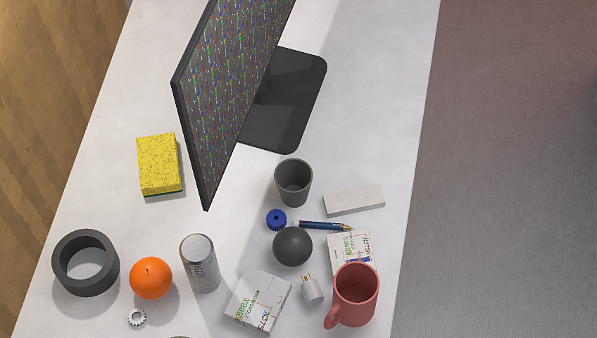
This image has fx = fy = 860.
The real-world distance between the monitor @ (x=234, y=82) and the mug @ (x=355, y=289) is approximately 0.39 m.
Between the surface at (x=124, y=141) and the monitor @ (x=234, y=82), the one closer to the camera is the monitor @ (x=234, y=82).
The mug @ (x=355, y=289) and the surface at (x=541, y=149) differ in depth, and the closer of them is the mug @ (x=355, y=289).
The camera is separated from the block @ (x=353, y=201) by 1.47 m.
